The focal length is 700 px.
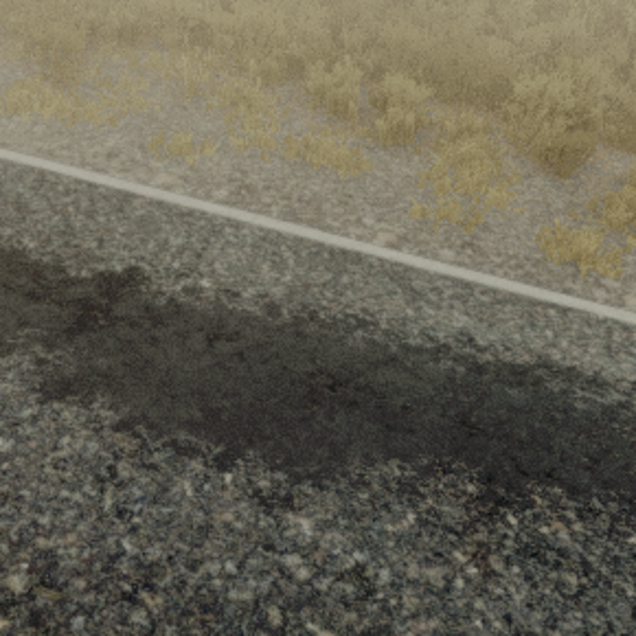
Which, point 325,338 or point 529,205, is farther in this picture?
point 529,205

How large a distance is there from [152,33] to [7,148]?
11.9 feet

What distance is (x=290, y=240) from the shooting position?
17.8 feet

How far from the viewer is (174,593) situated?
304cm

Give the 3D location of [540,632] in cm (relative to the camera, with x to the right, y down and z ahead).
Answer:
(99, 141, 312)

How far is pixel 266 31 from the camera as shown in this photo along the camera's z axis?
8.08 meters

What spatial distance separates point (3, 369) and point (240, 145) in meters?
3.68

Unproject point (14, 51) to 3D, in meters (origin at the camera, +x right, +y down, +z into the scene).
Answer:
(-3.38, -2.94, 7.75)

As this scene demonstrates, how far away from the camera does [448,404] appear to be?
13.7ft

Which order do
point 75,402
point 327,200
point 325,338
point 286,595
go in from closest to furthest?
point 286,595 < point 75,402 < point 325,338 < point 327,200

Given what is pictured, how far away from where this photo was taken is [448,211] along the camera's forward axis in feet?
20.5

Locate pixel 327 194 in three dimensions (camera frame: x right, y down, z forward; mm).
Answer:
(80, -1106, 6359)

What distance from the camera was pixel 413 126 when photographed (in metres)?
7.13

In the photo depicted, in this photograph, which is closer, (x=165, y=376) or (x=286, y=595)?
(x=286, y=595)

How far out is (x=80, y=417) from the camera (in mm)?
3727

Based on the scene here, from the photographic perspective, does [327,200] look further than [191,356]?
Yes

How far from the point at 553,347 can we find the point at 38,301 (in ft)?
11.2

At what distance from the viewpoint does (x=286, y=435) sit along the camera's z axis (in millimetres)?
3822

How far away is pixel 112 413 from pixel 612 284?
4096 mm

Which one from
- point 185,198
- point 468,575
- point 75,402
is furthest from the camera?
point 185,198

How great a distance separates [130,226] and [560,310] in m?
3.23

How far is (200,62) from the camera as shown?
812 cm

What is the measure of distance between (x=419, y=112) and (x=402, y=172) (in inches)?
31.7
